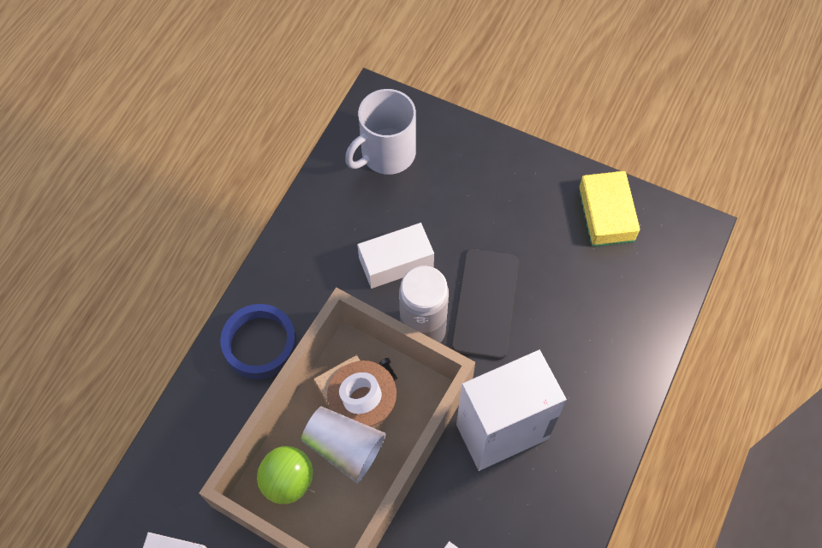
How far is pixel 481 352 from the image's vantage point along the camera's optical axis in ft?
4.21

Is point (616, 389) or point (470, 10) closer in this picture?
point (616, 389)

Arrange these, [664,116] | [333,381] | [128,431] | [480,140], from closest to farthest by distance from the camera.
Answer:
[333,381]
[480,140]
[128,431]
[664,116]

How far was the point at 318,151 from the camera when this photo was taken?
55.97 inches

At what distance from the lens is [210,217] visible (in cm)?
231.1

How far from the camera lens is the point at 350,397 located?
122.8cm

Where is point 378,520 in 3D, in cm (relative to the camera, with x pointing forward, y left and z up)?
(112.9, 3.8, -28.1)

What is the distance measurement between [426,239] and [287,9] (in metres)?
1.44

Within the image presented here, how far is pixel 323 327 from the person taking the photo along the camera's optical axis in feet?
4.06

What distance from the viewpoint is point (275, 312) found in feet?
4.24

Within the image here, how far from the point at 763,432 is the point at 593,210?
3.260 ft

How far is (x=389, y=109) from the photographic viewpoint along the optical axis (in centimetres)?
138.8

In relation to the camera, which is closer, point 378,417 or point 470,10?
point 378,417

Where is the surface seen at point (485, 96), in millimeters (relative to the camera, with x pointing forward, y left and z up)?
(2448, -185, 439)

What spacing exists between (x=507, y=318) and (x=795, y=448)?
708 millimetres

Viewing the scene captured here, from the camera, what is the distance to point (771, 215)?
7.564ft

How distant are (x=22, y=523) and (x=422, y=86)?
1350 millimetres
